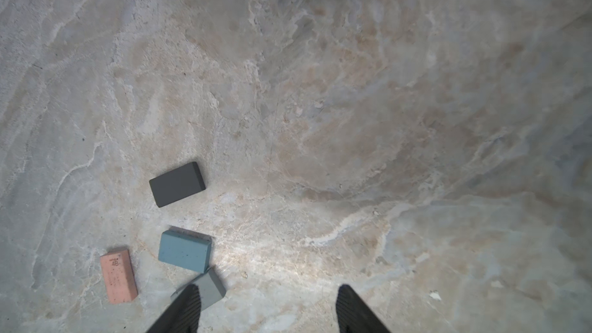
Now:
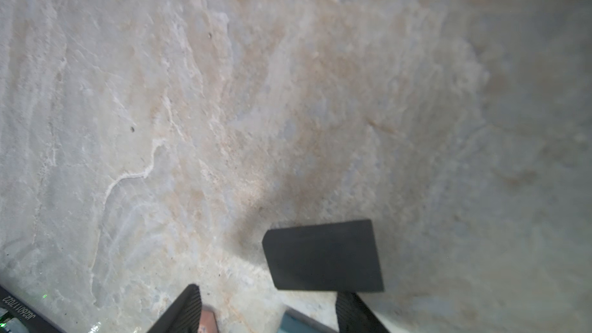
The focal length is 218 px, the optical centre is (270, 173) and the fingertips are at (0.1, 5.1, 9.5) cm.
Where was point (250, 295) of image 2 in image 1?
[149, 226]
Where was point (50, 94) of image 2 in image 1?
[31, 127]
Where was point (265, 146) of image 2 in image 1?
[150, 137]
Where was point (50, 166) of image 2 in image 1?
[18, 173]
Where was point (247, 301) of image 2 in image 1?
[148, 231]
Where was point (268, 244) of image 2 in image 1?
[153, 183]
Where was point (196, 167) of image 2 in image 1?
[118, 153]
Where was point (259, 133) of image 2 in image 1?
[147, 132]
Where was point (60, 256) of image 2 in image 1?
[8, 248]
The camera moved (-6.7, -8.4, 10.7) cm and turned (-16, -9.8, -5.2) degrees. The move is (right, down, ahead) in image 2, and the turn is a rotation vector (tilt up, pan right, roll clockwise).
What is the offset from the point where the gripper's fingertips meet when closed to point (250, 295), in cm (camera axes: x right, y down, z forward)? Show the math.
Match in image 1: (149, 226)
Lens distortion: small
Corrected for the turn = (149, 226) rotated by (16, 9.8, 5.2) degrees = (195, 154)
Disparity in y = 154 − 295 = -141 px
Pixels from centre = 154 − 173 = -19 px
Depth = (focal length × move down − pixels from centre × move ahead) / disparity = (218 × (-8.4) − (-19) × 10.7) / (-141) = (-1831.2 − (-203.3)) / (-141) = -1627.9 / (-141) = 11.5 cm
Right of the camera ≈ -1.0 cm
Down from the camera ≈ 6.0 cm
From the fingertips = (right, down, depth) − fingertips = (-1.0, 6.0, 11.5) − (0.1, 5.1, 9.5) = (-1.1, 0.9, 2.0) cm
Between the fingers? no
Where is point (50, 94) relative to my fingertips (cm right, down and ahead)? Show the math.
Match in image 1: (31, 127)
Lens distortion: small
Corrected for the turn = (31, 127) rotated by (16, 9.8, 5.2) degrees = (88, 51)
Disparity in y = 51 − 94 = -43 px
Pixels from centre = 51 − 173 = -122 px
Depth = (focal length × move down − pixels from centre × move ahead) / disparity = (218 × (-8.4) − (-122) × 10.7) / (-43) = (-1831.2 − (-1305.4)) / (-43) = -525.8 / (-43) = 12.2 cm
Right of the camera ≈ -12.3 cm
Down from the camera ≈ -4.1 cm
From the fingertips = (right, down, depth) − fingertips = (-12.3, -4.1, 12.2) − (0.1, 5.1, 9.5) = (-12.4, -9.2, 2.7) cm
Between the fingers? no
